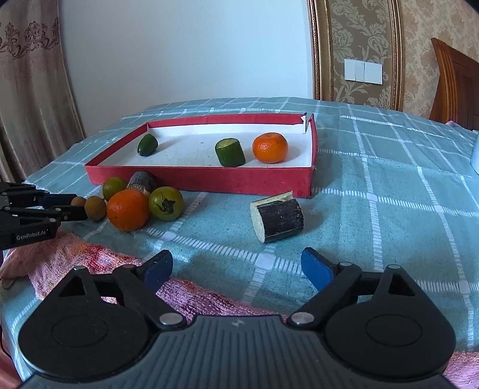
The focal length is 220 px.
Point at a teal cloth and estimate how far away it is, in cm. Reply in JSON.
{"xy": [396, 182], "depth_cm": 21.9}
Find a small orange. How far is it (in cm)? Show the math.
Pixel: (270, 146)
Opposite edges: (252, 147), (288, 147)
Size in pixels = 288 - 252 = 36 px
Physical size: about 4.4 cm
Depth = focal length * physical size / size in pixels = 220 * 4.4 / 36 = 26.9 cm
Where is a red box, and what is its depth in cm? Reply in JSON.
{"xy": [185, 151], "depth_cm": 33.4}
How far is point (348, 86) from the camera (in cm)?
71.2
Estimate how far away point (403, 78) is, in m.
0.649
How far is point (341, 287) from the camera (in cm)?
7.2
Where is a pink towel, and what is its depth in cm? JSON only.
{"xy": [55, 264], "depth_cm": 14.3}
